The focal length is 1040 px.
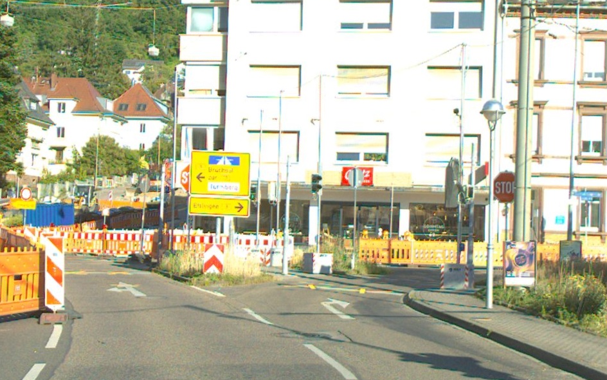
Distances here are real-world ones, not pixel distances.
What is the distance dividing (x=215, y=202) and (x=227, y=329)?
13.6 metres

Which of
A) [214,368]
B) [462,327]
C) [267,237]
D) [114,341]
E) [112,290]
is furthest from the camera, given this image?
[267,237]

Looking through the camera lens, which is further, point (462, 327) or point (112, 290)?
point (112, 290)

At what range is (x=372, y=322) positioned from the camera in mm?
17141

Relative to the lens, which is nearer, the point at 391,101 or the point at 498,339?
the point at 498,339

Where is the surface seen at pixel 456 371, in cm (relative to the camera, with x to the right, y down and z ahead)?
(165, 187, 1125)

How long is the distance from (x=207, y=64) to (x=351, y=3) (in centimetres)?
753

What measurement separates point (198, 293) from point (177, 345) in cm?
953

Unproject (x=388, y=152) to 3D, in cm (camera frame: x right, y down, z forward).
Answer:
(397, -165, 4899)

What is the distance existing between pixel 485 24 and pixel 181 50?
14557mm

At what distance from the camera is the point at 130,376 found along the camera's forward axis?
10485 mm

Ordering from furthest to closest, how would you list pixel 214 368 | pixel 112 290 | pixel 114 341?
pixel 112 290 > pixel 114 341 > pixel 214 368

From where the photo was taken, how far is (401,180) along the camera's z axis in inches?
1865

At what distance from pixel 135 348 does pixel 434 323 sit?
6.22 meters

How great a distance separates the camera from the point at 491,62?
48.4 metres

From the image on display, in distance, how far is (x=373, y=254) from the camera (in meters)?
42.5

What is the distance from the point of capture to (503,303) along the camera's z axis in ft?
66.2

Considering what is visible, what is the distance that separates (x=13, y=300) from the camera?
51.2 ft

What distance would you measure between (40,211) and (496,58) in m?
26.0

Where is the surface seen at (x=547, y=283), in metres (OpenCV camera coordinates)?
(4.67, 1.72, 20.14)

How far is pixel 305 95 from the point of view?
162 feet

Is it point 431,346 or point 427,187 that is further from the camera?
point 427,187

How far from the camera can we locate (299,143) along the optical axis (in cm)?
4953
